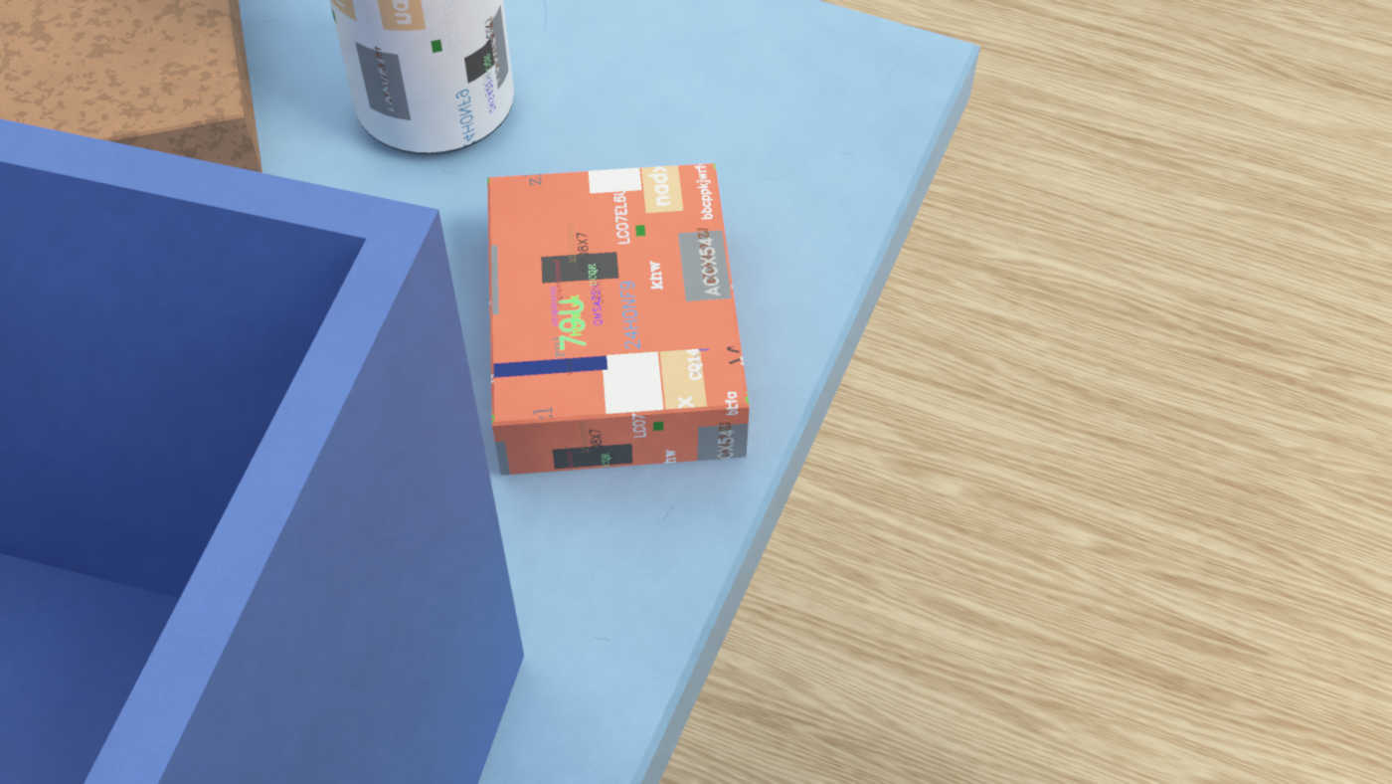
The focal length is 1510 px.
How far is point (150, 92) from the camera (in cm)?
47.3
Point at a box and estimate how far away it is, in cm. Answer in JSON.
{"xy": [612, 320], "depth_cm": 42.4}
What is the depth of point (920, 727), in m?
1.186
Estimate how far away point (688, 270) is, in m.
0.436
